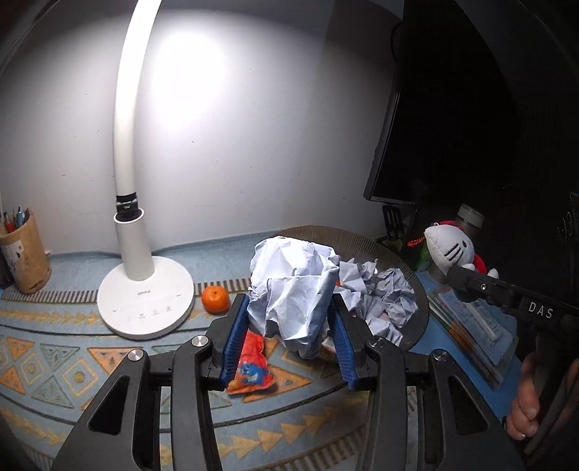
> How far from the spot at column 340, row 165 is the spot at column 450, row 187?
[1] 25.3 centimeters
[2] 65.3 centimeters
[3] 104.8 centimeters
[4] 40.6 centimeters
1
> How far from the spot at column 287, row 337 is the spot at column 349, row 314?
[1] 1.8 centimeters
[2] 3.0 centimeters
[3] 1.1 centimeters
2
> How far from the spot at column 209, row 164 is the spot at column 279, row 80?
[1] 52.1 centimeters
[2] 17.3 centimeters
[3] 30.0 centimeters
2
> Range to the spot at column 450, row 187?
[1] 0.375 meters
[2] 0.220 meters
1
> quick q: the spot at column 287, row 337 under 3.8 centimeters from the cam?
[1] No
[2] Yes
1
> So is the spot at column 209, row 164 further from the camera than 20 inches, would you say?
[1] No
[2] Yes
1
